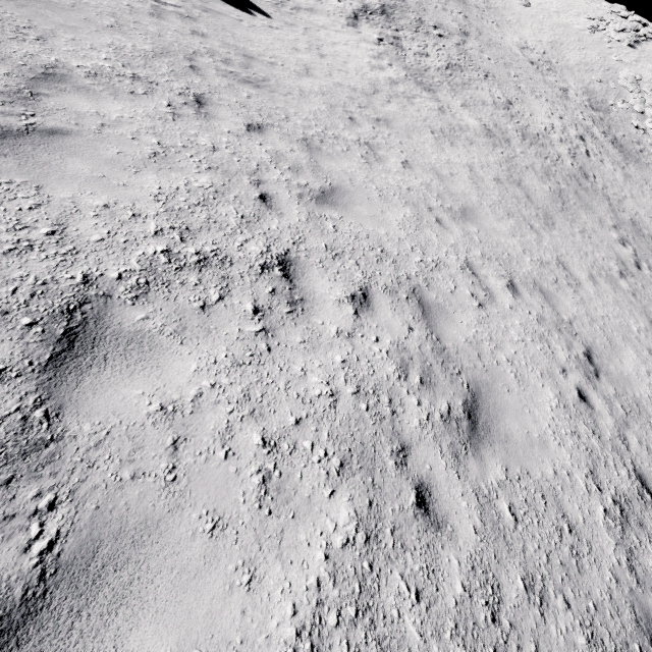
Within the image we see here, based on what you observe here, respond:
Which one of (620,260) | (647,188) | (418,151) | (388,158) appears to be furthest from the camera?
(647,188)

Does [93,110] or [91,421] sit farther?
[93,110]

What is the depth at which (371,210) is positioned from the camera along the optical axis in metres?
6.07

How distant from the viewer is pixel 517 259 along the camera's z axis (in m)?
7.70

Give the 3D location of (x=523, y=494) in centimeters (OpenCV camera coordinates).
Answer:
(211, 181, 349)

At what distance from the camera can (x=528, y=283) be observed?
712 centimetres

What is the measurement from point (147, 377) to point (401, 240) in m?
4.74

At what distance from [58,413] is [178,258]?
5.76 feet

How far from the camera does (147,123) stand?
4570mm

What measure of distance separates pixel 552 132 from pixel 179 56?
1863 centimetres

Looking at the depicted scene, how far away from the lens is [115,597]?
1711mm

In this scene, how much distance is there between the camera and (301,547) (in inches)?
87.6

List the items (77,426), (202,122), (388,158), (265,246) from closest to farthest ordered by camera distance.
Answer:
1. (77,426)
2. (265,246)
3. (202,122)
4. (388,158)

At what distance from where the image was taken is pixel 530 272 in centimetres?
758

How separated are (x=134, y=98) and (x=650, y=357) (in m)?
11.4

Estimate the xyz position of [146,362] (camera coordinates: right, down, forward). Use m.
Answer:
(-1.39, 0.28, 2.53)

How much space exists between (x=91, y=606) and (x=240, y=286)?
258cm

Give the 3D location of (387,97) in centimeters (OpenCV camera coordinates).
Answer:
(215, -798, 1138)

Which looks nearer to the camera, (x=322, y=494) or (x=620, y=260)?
(x=322, y=494)

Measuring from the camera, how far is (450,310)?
203 inches

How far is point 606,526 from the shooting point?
3820 millimetres

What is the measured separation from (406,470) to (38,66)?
670cm

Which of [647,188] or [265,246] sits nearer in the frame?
[265,246]
